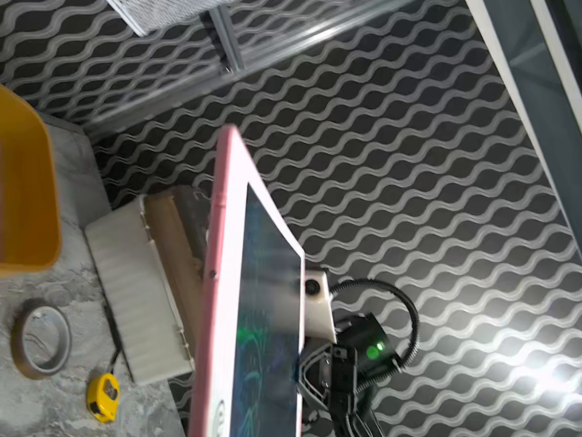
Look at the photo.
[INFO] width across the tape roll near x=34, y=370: 0.08 m
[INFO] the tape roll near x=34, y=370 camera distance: 0.42 m
